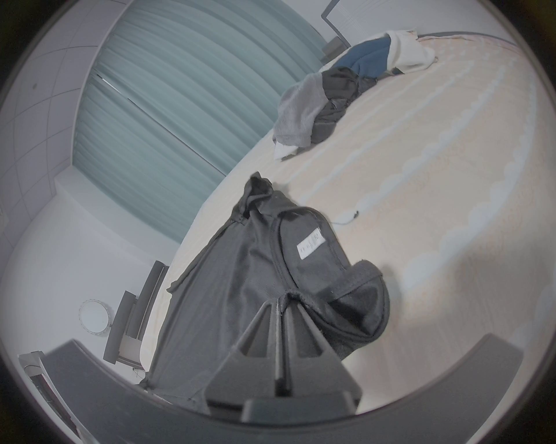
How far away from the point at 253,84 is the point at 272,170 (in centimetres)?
133.4

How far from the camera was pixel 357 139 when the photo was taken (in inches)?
7.43

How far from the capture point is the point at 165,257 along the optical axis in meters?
2.056

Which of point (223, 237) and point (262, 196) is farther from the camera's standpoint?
point (223, 237)

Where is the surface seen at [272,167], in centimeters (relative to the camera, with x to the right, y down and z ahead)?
(-1.5, -14.9, 39.4)

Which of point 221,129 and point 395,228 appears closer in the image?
point 395,228

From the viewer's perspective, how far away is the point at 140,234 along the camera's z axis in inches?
72.66

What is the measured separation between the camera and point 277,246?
17.6 centimetres

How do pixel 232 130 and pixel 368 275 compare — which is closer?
pixel 368 275

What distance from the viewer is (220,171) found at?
160.0cm

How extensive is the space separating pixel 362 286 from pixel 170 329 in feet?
1.514

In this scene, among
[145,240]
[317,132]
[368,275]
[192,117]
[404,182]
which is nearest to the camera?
[368,275]

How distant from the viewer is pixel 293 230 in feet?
0.586

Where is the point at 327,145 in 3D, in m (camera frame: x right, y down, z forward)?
(0.089, -0.138, 0.244)

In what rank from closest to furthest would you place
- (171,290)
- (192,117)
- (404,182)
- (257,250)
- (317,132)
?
1. (404,182)
2. (257,250)
3. (317,132)
4. (171,290)
5. (192,117)

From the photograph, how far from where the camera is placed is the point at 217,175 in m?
1.634

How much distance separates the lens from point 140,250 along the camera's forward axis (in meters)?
1.775

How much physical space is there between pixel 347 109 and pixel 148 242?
2801 mm

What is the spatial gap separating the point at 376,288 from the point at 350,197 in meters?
0.098

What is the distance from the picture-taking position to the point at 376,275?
0.078 m

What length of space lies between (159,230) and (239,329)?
280.8cm

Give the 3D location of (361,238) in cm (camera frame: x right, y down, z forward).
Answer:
(6.9, 1.3, 11.4)

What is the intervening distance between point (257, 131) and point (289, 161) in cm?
129.0
